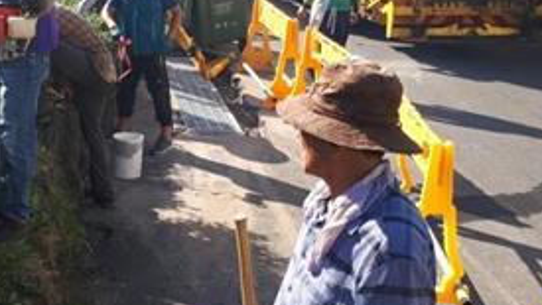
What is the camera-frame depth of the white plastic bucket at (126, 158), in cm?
694.1
